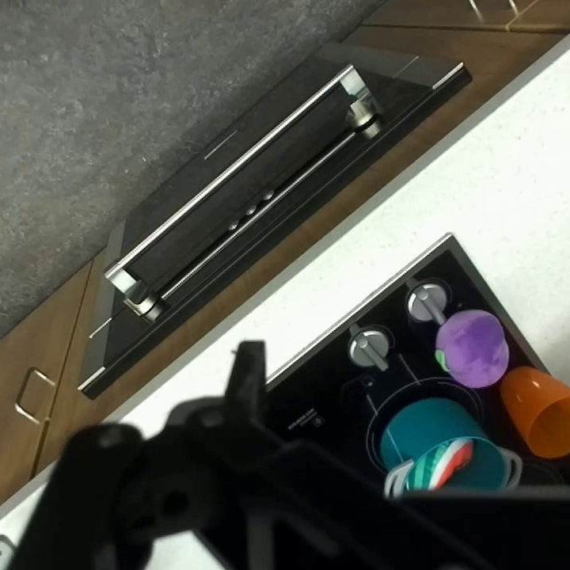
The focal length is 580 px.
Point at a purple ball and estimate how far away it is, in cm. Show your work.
Pixel: (471, 347)
Endpoints: (472, 309), (472, 388)
Span in pixels = 388 - 309 = 79 px
Real span ≈ 7.5 cm
Depth = focal length × real span / span in pixels = 580 × 7.5 / 79 = 55.1 cm
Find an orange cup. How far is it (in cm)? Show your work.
Pixel: (539, 412)
Endpoints: (522, 366), (566, 455)
Span in pixels = √((566 - 522)² + (455 - 366)²) = 99 px
Real span ≈ 10.2 cm
Depth = focal length × real span / span in pixels = 580 × 10.2 / 99 = 59.8 cm
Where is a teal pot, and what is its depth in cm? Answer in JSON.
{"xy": [435, 431], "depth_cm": 57.1}
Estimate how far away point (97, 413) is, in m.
0.641
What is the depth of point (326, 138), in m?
0.713
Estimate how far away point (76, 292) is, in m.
1.151
